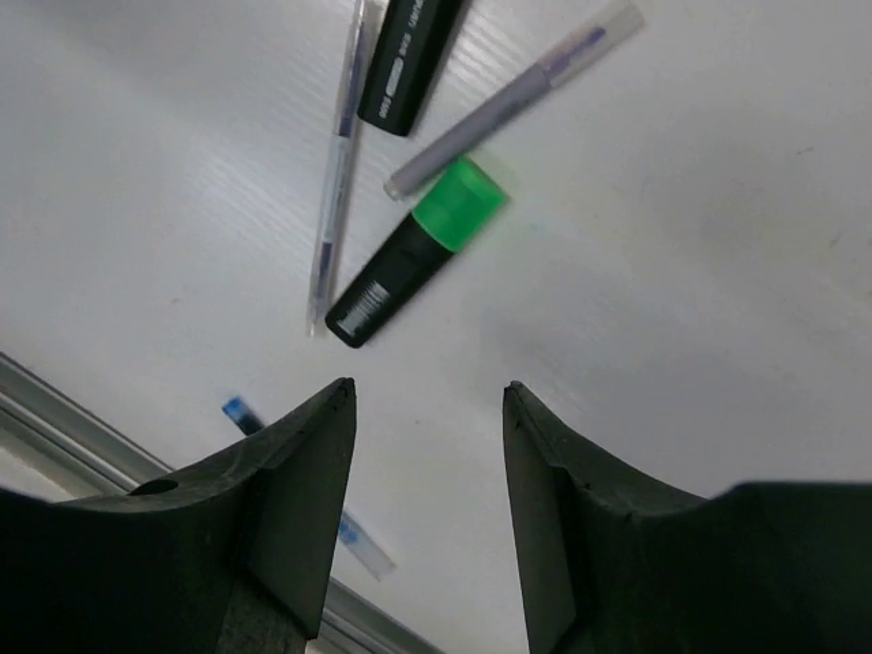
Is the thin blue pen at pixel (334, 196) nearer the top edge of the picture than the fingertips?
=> Yes.
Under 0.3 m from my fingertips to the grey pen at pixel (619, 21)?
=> Yes.
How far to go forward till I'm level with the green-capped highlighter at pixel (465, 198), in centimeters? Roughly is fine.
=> 10
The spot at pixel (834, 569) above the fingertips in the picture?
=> No.
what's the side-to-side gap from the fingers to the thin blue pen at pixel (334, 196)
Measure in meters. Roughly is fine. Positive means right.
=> -0.05
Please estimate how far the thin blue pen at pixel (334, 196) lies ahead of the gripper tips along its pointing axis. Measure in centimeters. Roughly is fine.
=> 12
